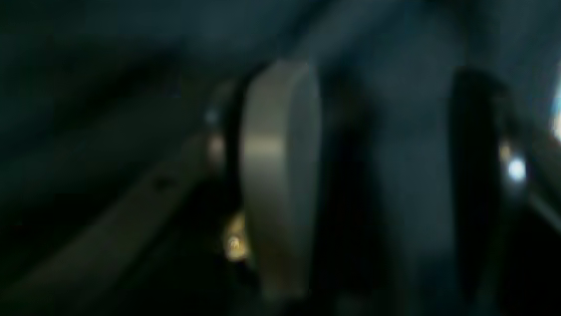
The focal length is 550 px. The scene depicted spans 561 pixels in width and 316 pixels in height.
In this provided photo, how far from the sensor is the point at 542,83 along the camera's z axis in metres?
0.181

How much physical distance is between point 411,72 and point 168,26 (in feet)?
0.262

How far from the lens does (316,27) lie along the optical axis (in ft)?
0.586

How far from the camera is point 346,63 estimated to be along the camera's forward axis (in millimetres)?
172

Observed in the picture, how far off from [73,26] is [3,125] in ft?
0.120

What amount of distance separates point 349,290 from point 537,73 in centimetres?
10.1

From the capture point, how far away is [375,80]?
17.0 cm

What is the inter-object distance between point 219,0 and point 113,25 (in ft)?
0.114

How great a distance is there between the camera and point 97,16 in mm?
186

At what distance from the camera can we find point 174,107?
179 millimetres

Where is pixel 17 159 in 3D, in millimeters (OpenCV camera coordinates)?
(-77, 0, 181)

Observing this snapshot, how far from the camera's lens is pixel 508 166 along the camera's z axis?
8.0 centimetres

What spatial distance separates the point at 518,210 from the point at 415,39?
11.2 cm

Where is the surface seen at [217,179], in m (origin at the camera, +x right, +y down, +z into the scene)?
(-0.009, 0.003, 0.089)

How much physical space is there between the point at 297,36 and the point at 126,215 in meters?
0.112

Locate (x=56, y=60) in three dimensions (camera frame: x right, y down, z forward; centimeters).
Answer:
(-6.9, -3.1, 18.5)

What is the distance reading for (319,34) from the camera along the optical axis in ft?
0.577

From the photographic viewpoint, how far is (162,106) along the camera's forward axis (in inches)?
7.09
